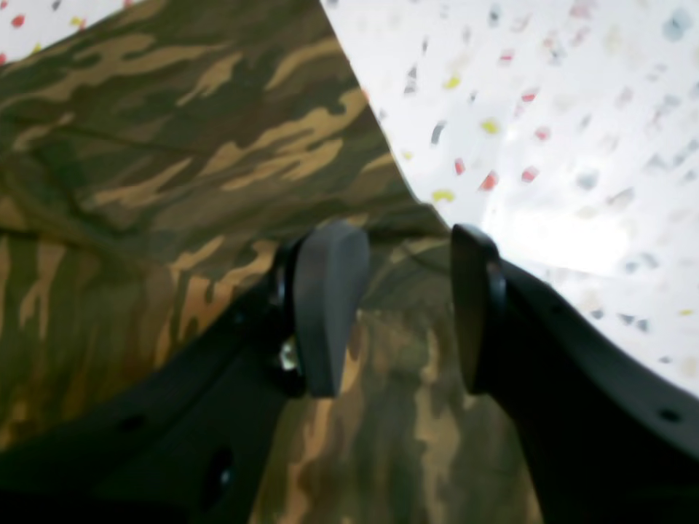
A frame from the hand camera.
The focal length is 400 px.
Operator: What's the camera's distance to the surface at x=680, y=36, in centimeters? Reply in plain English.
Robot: Measured from the camera, the surface at x=680, y=36 is 21.2 centimeters away.
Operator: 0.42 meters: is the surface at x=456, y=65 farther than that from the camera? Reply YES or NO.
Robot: NO.
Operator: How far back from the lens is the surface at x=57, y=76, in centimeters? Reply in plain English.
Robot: The surface at x=57, y=76 is at a depth of 23.3 centimeters.
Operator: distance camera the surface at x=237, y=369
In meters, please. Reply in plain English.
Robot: In camera coordinates, the surface at x=237, y=369 has a depth of 0.072 meters.
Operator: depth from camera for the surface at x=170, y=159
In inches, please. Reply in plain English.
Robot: The distance from the camera to the surface at x=170, y=159 is 9.0 inches.
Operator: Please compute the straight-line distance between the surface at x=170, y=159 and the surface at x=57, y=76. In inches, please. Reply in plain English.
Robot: distance from the surface at x=170, y=159 to the surface at x=57, y=76 is roughly 3.0 inches
